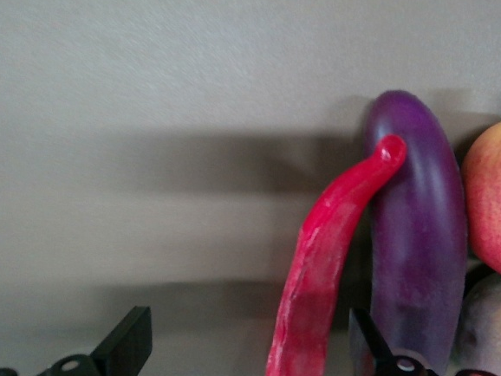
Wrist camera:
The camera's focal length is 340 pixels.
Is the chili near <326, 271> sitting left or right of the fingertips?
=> Right
